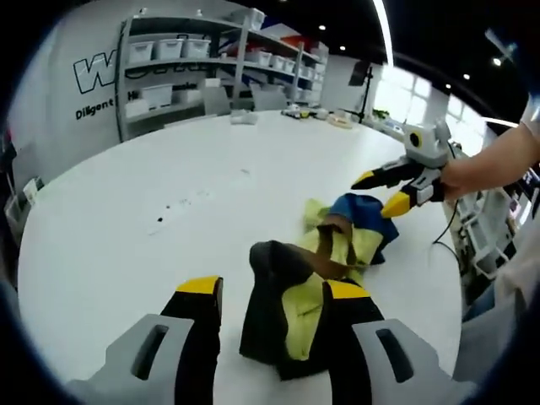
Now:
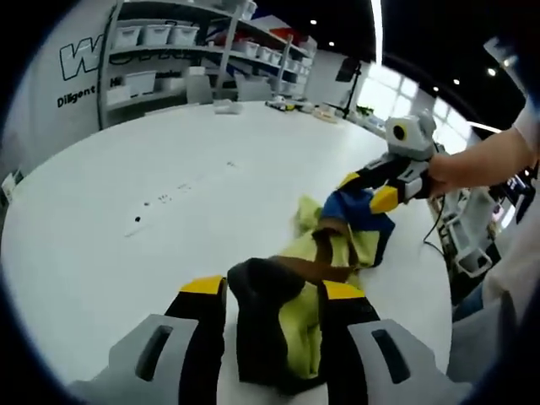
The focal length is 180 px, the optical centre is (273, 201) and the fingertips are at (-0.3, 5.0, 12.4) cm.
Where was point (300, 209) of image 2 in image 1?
[306, 211]
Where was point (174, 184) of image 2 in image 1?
[190, 190]
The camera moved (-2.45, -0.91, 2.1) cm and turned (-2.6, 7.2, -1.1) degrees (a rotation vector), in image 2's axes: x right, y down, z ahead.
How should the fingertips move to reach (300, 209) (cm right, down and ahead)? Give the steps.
Same point in image 1: (306, 211)
Lens distortion: small
Corrected for the turn = (306, 211) rotated by (2.6, -7.2, 1.1) degrees = (283, 203)
Parallax in x = 283 - 300 = -17 px
Pixels from centre = 283 - 273 = 10 px
Depth = (focal length * move right - pixels from centre * move ahead) / parallax = (180 * (-2.45) - 10 * 2.1) / (-17) = (-441 - 21) / (-17) = -462 / (-17) = 27.2 cm
Right of the camera = (x - centre x) * depth / focal length = (300 - 273) * 27.2 / 180 = 4.1 cm
Down from the camera = (y - centre y) * depth / focal length = (209 - 201) * 27.2 / 180 = 1.2 cm
Offset = (right, down, depth) - fingertips = (4.1, 1.2, 27.2) - (-0.3, 5.0, 12.4) = (4.4, -3.8, 14.8) cm
Is that point where the fingertips would close? no
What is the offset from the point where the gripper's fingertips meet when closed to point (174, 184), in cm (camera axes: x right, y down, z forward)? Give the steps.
Same point in image 1: (190, 190)
Lens distortion: too large to triangulate
Depth by eye ≈ 28.6 cm
Right of the camera ≈ -17.9 cm
Down from the camera ≈ -3.2 cm
Offset = (right, down, depth) - fingertips = (-17.9, -3.2, 28.6) - (-0.3, 5.0, 12.4) = (-17.6, -8.2, 16.2) cm
Is that point where the fingertips would close? no
